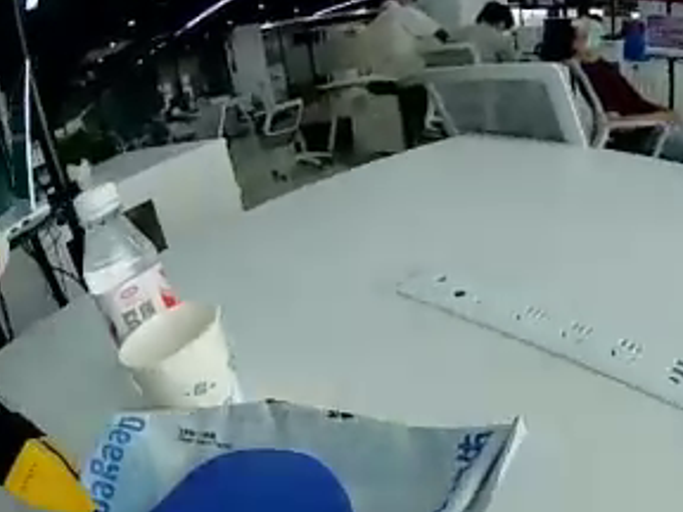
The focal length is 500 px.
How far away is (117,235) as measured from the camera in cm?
34.0

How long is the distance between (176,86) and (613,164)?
5.44 m

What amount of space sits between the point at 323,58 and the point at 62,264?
423.4 centimetres

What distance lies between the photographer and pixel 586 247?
486 mm

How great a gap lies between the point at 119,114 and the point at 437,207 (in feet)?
16.94

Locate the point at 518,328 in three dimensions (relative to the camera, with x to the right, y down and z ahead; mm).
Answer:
(138, 54, 375)

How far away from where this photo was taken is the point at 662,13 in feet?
7.66

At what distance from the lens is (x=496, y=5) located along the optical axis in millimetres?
2930

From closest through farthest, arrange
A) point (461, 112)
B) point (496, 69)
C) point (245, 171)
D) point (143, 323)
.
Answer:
1. point (143, 323)
2. point (496, 69)
3. point (461, 112)
4. point (245, 171)

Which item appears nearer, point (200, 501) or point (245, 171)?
point (200, 501)

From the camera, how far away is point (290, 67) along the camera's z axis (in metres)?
5.35

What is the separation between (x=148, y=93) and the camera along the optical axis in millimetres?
5244

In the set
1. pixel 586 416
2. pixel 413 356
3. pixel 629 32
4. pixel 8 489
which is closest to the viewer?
pixel 8 489

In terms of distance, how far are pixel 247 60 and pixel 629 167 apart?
5305mm

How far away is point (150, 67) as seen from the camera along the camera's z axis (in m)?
5.23

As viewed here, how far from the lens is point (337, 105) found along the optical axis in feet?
15.72

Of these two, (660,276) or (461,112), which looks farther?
(461,112)

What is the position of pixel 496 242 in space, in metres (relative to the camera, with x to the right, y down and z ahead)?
(0.167, -0.018, 0.533)

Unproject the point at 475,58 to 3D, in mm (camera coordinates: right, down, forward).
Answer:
(679, -1126, 2568)

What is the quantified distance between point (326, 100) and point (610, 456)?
194.62 inches

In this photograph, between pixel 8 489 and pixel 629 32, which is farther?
pixel 629 32

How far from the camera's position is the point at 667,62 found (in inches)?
101.85

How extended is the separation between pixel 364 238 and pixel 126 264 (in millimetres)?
338
